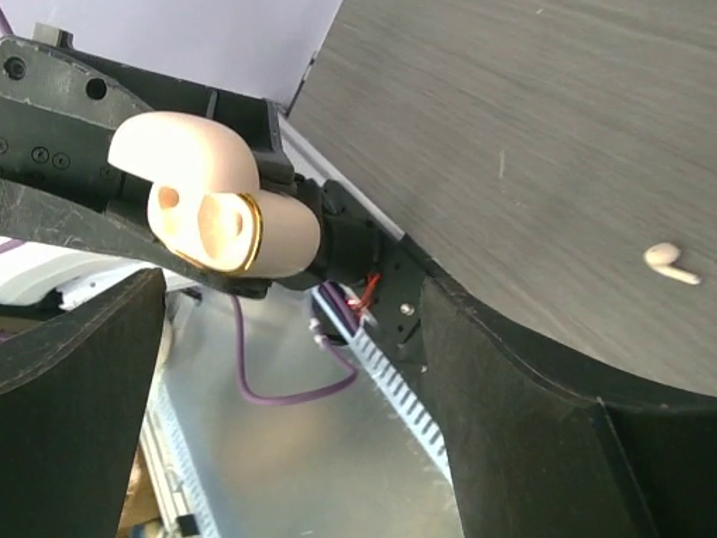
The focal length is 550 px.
Which way is the lid at (190,154) from the fingertips, left or right, and how far?
A. left by 0.023 m
B. right by 0.023 m
Answer: A. left by 0.023 m
What's the range from the camera to the lid at (190,154)?
A. 0.129 m
B. 0.198 m
C. 0.306 m
Answer: A. 0.129 m
